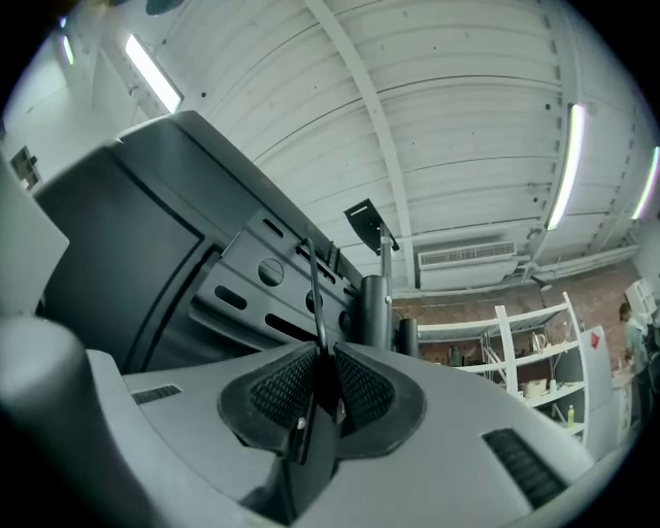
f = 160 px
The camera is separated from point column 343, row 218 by 181.4 cm.
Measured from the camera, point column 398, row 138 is 102.8 cm away.
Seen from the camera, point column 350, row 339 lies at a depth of 21.5 cm.
